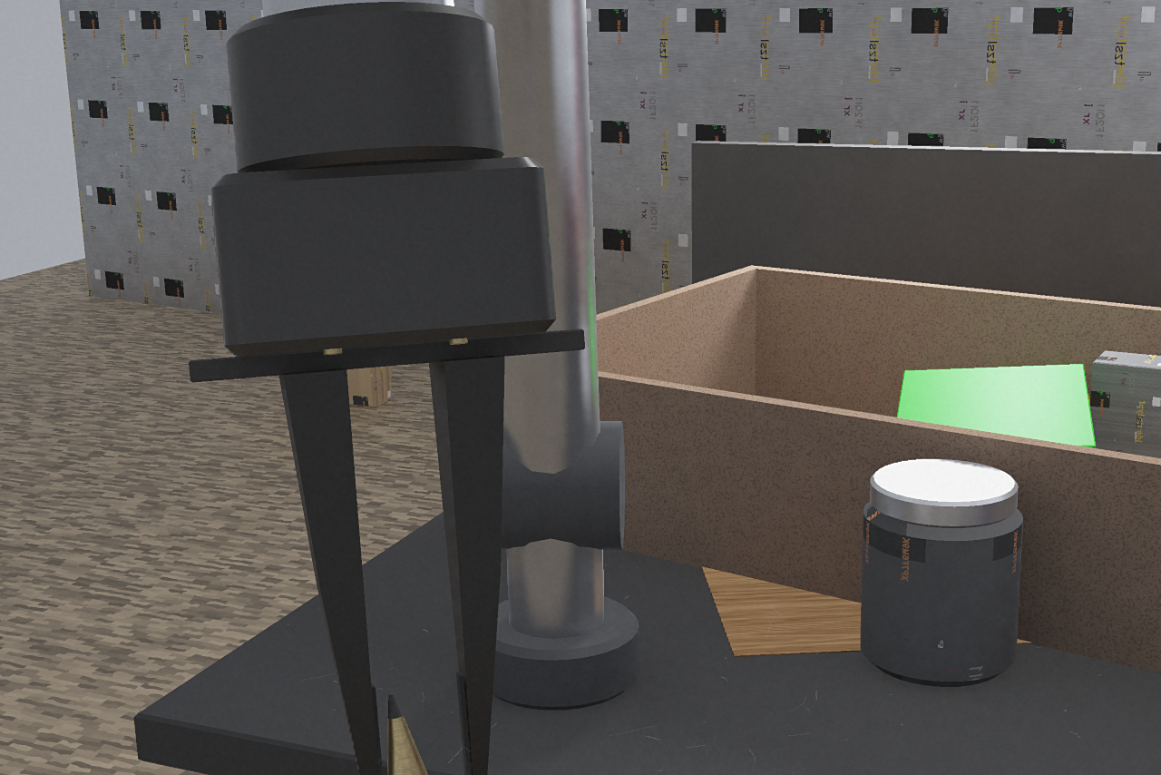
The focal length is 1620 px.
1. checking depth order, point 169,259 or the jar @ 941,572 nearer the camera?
jar @ 941,572
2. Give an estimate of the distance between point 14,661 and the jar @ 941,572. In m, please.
2.30
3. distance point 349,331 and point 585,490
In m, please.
0.43
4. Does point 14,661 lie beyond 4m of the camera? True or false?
false
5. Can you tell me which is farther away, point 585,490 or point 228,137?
point 228,137
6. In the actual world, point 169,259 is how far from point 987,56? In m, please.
3.02
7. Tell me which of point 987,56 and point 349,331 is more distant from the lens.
point 987,56
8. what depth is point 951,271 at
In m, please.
1.58
